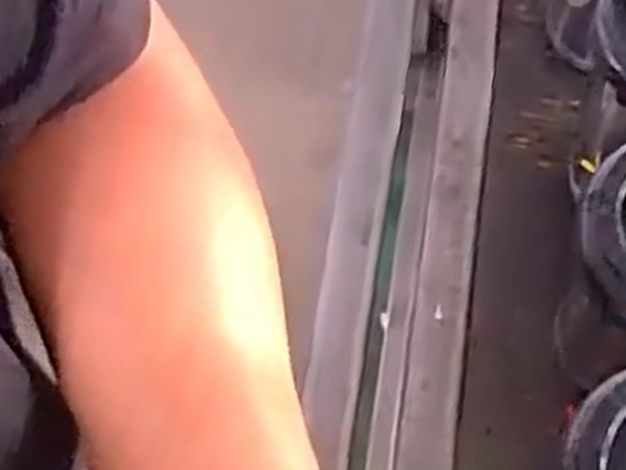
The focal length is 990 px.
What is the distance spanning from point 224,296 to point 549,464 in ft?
1.441

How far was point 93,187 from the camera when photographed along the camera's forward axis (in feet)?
1.161

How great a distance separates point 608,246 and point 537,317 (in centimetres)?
25.0

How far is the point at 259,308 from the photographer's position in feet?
1.161

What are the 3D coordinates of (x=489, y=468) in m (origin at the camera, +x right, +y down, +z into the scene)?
(0.132, 0.173, 0.730)

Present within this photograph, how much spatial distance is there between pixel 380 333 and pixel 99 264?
1.019 meters

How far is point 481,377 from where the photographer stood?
2.415 feet

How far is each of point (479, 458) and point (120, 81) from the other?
475 mm

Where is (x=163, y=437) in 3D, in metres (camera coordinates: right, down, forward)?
(-0.051, 0.070, 0.351)

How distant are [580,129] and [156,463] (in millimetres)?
501

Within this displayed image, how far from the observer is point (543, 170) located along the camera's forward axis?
2.383 ft

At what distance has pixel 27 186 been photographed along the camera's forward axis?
0.360 m

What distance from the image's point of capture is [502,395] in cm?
72.7

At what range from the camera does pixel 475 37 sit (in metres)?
0.784

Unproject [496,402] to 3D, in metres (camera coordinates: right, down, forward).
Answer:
(0.137, 0.124, 0.728)

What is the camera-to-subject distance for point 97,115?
356mm

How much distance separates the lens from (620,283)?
47.6 cm
